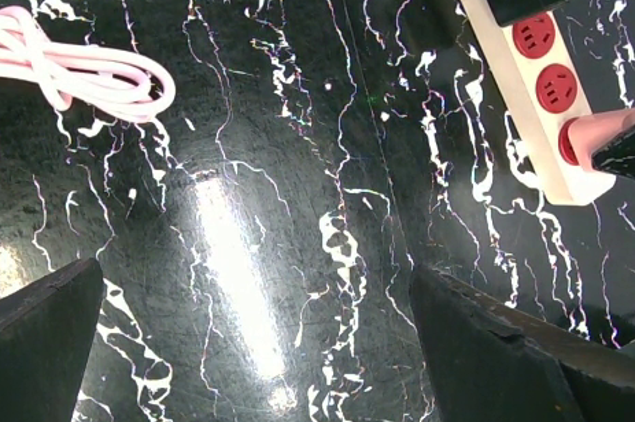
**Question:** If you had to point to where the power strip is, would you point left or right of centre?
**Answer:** right

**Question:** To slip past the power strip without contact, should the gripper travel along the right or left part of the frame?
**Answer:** left

